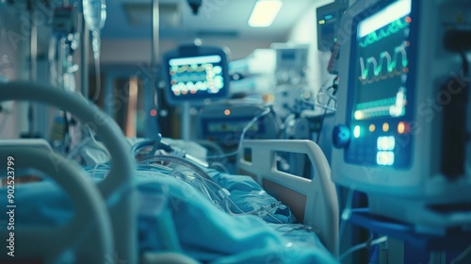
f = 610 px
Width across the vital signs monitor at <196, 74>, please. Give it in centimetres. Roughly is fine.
Maybe 33 centimetres.
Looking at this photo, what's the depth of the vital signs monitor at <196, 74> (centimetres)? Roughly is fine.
Estimated at 328 centimetres.
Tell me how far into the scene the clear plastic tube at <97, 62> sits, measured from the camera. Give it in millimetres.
It's 3058 millimetres away.
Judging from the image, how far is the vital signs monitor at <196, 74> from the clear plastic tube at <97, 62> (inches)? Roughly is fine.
Approximately 21 inches.
